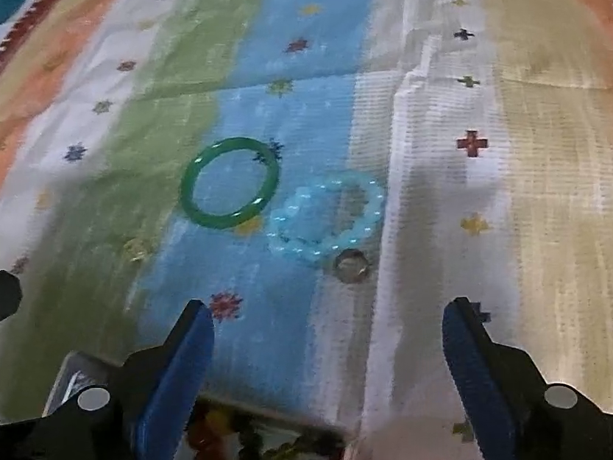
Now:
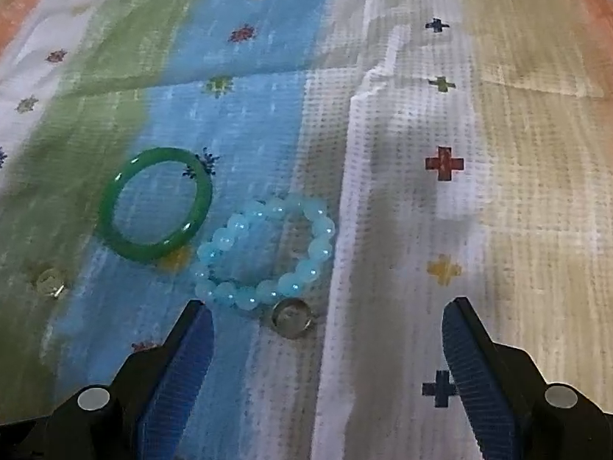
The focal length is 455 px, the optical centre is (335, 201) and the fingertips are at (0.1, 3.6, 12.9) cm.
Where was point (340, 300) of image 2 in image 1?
[389, 251]
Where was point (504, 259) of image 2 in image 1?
[523, 218]
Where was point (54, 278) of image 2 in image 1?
[137, 246]
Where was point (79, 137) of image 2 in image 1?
[155, 132]
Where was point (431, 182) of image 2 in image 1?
[462, 159]
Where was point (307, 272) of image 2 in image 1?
[362, 229]
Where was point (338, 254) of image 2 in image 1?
[387, 215]
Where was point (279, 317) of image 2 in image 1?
[339, 266]
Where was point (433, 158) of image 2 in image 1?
[462, 139]
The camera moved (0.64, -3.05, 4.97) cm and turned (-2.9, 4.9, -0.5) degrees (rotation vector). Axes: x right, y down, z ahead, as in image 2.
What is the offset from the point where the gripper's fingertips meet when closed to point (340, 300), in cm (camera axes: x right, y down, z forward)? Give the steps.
Same point in image 1: (389, 251)
Lens distortion: small
With the camera's turn undone = (389, 251) rotated by (2.9, -4.9, 0.5) degrees = (349, 228)
Disparity in y = 228 - 300 = -72 px
Pixels from centre = 228 - 201 = 27 px
Depth = (focal length * move down - pixels from centre * move ahead) / disparity = (455 * (-3.05) - 27 * 4.97) / (-72) = (-1387.75 - 134.19) / (-72) = -1521.94 / (-72) = 21.1 cm
Right of the camera = (x - centre x) * depth / focal length = (340 - 335) * 21.1 / 455 = 0.2 cm
Down from the camera = (y - centre y) * depth / focal length = (300 - 201) * 21.1 / 455 = 4.6 cm
Offset = (right, down, depth) - fingertips = (0.2, 4.6, 21.1) - (0.1, 3.6, 12.9) = (0.1, 1.0, 8.2) cm
If I closed now, would that point be between the fingertips? no
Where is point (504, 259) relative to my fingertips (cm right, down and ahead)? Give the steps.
Same point in image 1: (523, 218)
Lens distortion: small
With the camera's turn undone = (523, 218) rotated by (2.9, -4.9, 0.5) degrees = (479, 196)
Disparity in y = 196 - 259 = -63 px
Pixels from centre = 196 - 201 = -5 px
Depth = (focal length * move down - pixels from centre * move ahead) / disparity = (455 * (-3.05) - (-5) * 4.97) / (-63) = (-1387.75 - (-24.85)) / (-63) = -1362.9 / (-63) = 21.6 cm
Right of the camera: about 8.6 cm
Down from the camera: about 2.9 cm
Offset = (right, down, depth) - fingertips = (8.6, 2.9, 21.6) - (0.1, 3.6, 12.9) = (8.5, -0.7, 8.7) cm
If I closed now, would that point be between the fingertips? no
